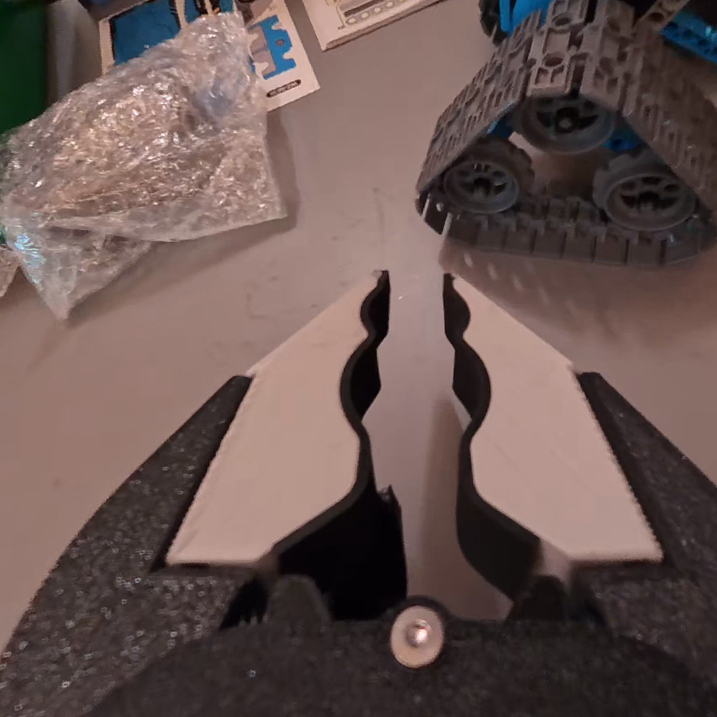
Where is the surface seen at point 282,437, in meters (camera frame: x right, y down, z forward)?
(-0.012, 0.013, 0.084)

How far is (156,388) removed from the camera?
0.230 meters

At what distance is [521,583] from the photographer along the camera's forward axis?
0.072m

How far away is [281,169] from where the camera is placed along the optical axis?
0.255 m

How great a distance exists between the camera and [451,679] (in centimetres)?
5.0

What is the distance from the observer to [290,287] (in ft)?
0.741

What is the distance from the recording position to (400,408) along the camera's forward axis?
0.619ft

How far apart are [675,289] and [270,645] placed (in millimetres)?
181

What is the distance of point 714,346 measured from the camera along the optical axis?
0.156 m

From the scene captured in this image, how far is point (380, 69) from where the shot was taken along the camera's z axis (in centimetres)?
25.9

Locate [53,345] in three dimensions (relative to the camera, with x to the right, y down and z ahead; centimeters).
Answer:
(-14.6, -0.9, 25.8)

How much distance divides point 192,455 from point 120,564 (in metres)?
0.018

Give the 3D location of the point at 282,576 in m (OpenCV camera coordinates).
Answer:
(-0.009, 0.027, 0.064)

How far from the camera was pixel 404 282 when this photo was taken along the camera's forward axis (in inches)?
8.17
